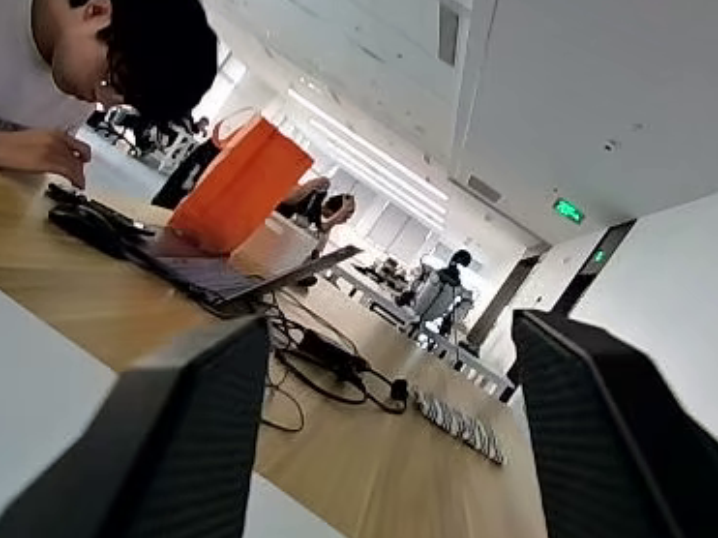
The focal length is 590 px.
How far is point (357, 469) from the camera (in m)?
0.638
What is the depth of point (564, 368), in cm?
7.9
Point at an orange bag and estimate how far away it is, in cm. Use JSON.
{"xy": [258, 167], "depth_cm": 107.6}
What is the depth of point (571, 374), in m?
0.076
